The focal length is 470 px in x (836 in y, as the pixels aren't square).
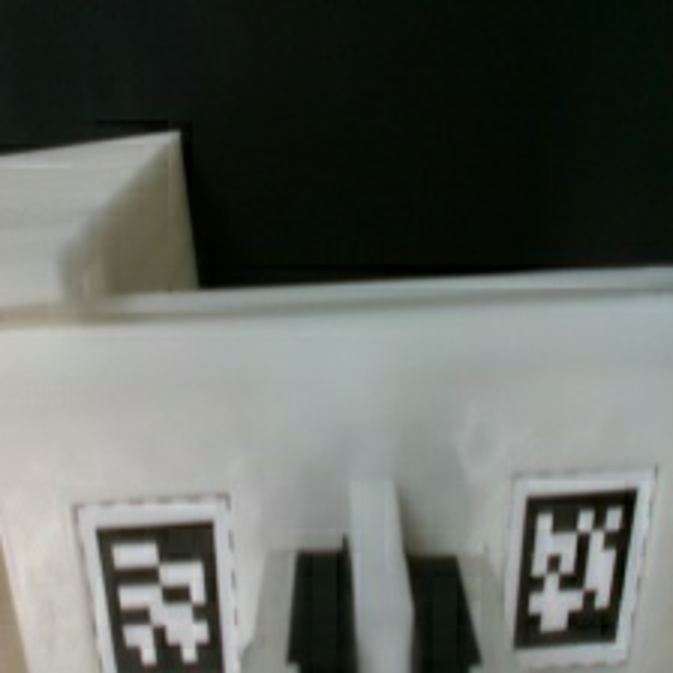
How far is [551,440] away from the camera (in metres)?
0.07

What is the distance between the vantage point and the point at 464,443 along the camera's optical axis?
2.76 inches

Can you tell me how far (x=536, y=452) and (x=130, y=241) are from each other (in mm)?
66

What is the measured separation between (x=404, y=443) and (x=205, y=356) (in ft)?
0.10

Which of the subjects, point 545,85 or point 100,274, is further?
point 545,85

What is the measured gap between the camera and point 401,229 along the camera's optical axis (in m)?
0.12

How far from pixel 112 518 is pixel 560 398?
0.07 meters

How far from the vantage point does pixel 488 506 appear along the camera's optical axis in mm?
73

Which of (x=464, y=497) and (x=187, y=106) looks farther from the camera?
(x=187, y=106)

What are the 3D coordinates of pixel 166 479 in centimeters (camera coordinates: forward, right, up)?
(7.0, -2.6, -1.2)

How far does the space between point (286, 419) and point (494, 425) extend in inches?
1.19

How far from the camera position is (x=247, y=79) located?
11.7 centimetres

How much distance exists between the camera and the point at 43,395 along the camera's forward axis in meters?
0.07

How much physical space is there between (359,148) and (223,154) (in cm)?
3.4

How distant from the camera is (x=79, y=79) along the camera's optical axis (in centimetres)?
11.7

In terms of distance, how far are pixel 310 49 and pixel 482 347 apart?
68mm

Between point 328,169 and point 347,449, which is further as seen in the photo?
point 328,169

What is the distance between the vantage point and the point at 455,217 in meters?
0.12

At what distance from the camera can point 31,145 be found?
12.1 centimetres

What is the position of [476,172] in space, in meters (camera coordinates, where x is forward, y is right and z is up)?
(0.122, 0.035, 0.023)

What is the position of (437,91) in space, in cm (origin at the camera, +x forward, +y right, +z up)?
(11.8, 2.4, 3.3)
